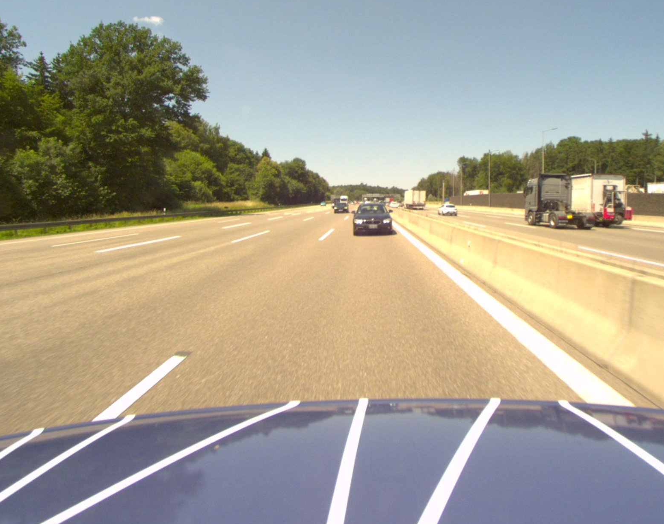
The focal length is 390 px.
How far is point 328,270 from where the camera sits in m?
9.55

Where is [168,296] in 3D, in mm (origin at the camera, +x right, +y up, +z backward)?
(-2948, -582, -7595)

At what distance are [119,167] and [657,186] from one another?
7207cm

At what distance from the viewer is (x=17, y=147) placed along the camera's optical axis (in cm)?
4229

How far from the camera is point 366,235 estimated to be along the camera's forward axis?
18.2 meters

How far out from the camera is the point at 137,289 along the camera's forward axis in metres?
8.40

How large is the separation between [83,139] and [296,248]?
4508 cm

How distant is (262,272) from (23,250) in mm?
13038

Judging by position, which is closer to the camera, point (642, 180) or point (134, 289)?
point (134, 289)

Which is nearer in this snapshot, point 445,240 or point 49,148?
point 445,240

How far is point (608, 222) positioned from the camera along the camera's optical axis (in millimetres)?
21830

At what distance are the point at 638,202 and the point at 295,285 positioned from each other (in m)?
26.3

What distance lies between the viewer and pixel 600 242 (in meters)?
16.9

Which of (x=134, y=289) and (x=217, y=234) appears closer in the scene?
(x=134, y=289)

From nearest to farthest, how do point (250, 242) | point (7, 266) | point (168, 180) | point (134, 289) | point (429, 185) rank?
1. point (134, 289)
2. point (7, 266)
3. point (250, 242)
4. point (168, 180)
5. point (429, 185)

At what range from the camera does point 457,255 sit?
368 inches

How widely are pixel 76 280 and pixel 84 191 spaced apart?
3855 cm

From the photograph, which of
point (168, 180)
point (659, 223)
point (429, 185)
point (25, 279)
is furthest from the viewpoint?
point (429, 185)

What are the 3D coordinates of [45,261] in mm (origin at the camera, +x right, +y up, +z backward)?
(-9042, 119, -13376)

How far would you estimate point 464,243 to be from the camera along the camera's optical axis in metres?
8.83

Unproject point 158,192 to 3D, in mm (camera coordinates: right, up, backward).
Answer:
(-25906, 10716, -60389)

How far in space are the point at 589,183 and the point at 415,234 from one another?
637 inches

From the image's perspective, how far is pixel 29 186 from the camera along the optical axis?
121 feet
